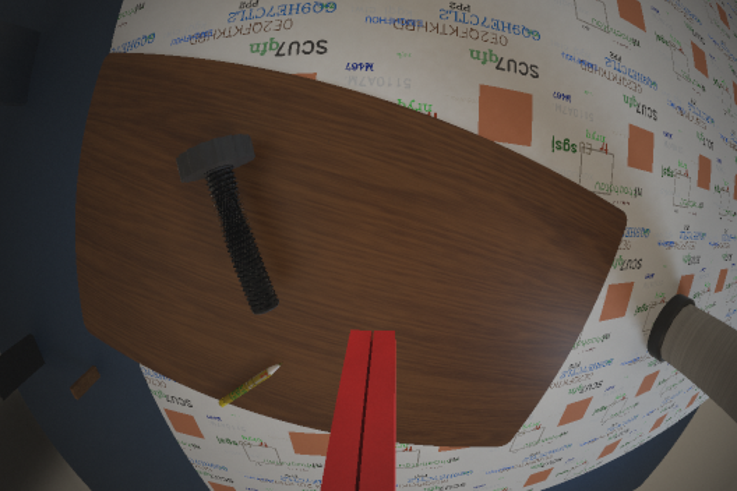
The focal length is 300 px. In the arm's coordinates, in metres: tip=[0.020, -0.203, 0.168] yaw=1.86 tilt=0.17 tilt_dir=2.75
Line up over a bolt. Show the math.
Bolt: at (231, 211)
Spot straight below the gripper: (370, 275)
Gap right in the image ≈ -0.079 m
Gap up in the image ≈ 0.051 m
Image right, in the arm's axes = (cos(yaw), sin(yaw)) = (cos(1.86), sin(1.86)) = (-0.285, 0.958)
Image up, in the arm's axes = (-sin(yaw), cos(yaw)) = (-0.958, -0.285)
Move = gap right × image right + gap up × image up = -0.079 × (-0.285, 0.958) + 0.051 × (-0.958, -0.285) = (-0.026, -0.090) m
Goal = tip + move = (0.020, -0.203) + (-0.026, -0.090) = (-0.006, -0.293) m
Distance to move = √((-0.026)² + (-0.090)²) = 0.094 m
Lined up to begin with (within 0.02 m)? 0.094 ≥ 0.02, so no
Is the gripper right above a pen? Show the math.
Pen: at (249, 385)
Spot straight below the gripper: (370, 275)
Gap right in the image ≈ -0.107 m
Gap up in the image ≈ -0.094 m
Image right, in the arm's axes = (cos(yaw), sin(yaw)) = (cos(1.86), sin(1.86)) = (-0.285, 0.958)
Image up, in the arm's axes = (-sin(yaw), cos(yaw)) = (-0.958, -0.285)
Move = gap right × image right + gap up × image up = -0.107 × (-0.285, 0.958) + (-0.094) × (-0.958, -0.285) = (0.121, -0.076) m
Goal = tip + move = (0.020, -0.203) + (0.121, -0.076) = (0.141, -0.279) m
Distance to move = √(0.121² + (-0.076)²) = 0.143 m
Lined up (within 0.02 m)? 0.143 ≥ 0.02, so no
